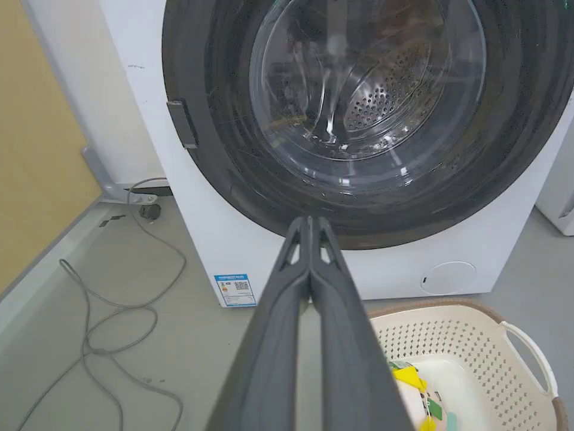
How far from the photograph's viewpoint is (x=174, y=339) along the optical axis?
675 mm

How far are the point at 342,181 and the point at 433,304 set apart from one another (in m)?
0.262

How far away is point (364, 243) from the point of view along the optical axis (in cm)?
46.9

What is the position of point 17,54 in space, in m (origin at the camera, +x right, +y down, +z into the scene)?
(-0.686, -0.408, 0.753)

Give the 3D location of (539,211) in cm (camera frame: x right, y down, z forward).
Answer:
(77.2, -1.0, 80.6)

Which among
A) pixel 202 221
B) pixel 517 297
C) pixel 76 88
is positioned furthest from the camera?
pixel 76 88

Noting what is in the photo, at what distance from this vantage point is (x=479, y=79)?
0.347 meters

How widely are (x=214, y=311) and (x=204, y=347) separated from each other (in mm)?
86

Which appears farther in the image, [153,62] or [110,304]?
[110,304]

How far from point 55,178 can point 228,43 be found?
0.831 metres

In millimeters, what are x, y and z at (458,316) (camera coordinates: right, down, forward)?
(296, 177, 480)

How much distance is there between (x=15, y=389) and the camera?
2.090ft

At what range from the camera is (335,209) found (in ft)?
1.490

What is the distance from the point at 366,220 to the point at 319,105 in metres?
0.188

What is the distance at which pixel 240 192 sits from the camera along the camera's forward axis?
0.438m

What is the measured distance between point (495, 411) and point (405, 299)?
0.826 feet

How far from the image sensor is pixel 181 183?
46.9cm

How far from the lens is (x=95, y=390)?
0.611 meters

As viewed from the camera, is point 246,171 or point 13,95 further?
point 13,95

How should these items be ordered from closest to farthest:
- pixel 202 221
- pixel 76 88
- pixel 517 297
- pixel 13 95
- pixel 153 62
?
1. pixel 153 62
2. pixel 202 221
3. pixel 517 297
4. pixel 13 95
5. pixel 76 88

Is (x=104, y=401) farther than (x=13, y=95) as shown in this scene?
No

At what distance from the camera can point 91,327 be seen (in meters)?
0.736

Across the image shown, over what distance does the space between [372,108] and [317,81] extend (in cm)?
9.1
